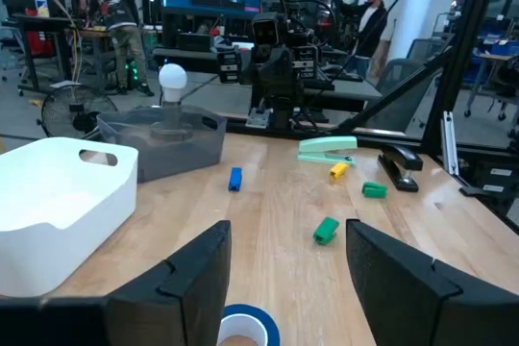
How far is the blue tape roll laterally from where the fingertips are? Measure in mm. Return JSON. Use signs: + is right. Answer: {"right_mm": -26}
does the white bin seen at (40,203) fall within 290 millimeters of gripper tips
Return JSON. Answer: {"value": false}
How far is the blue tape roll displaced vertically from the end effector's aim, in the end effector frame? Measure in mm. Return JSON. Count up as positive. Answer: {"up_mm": -136}
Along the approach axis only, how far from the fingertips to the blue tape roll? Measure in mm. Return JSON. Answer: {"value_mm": 108}
